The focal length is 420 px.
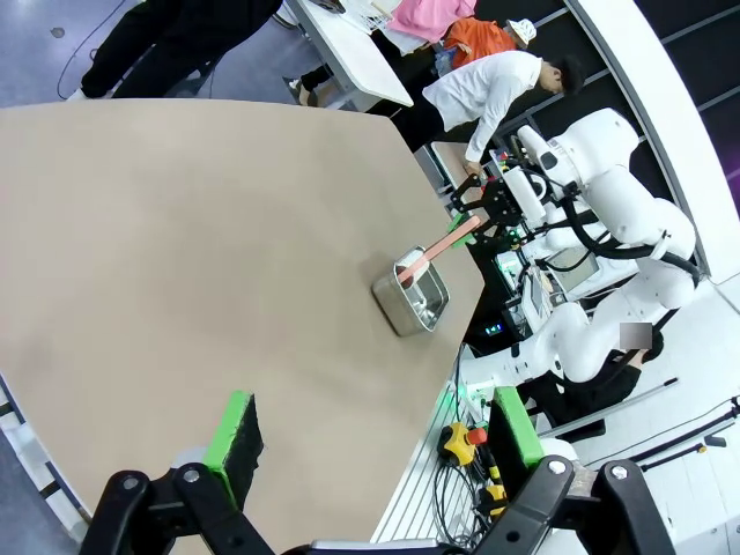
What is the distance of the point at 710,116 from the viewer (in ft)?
10.454

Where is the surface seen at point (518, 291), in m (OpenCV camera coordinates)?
(0.838, 0.044, 2.249)

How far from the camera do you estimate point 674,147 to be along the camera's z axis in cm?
349.5

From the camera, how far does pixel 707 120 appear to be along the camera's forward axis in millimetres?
3228

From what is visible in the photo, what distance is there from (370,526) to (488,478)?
708 mm

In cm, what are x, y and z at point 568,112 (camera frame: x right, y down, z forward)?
(234.2, -201.2, 426.6)

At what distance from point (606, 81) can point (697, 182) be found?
152.3 cm

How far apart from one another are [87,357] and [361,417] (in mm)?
347

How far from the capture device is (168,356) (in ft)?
1.131

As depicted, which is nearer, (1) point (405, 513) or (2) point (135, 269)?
(2) point (135, 269)

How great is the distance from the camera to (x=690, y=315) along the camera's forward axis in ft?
11.848

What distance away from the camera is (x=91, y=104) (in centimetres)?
36.2

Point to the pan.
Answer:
[412,296]

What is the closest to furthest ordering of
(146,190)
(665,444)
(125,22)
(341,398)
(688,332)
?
(146,190) < (341,398) < (665,444) < (125,22) < (688,332)

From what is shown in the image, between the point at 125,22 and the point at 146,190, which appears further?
the point at 125,22

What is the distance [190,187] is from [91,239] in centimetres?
15.3

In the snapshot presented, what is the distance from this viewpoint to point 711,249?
361.2 cm

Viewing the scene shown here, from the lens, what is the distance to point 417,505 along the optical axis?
30.27 inches
